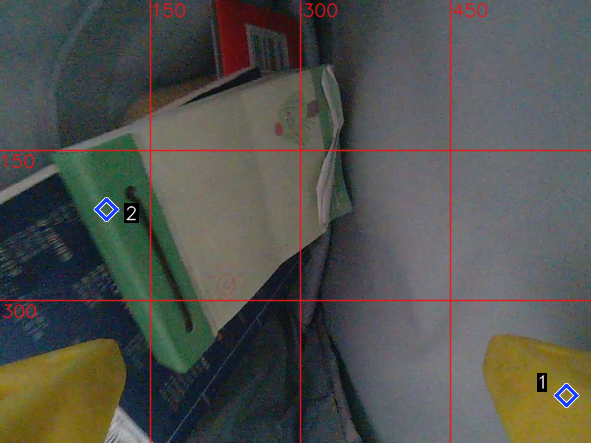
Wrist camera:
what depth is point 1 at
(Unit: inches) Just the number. 2.6
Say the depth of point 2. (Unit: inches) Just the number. 4.1
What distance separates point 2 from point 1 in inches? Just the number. 4.6
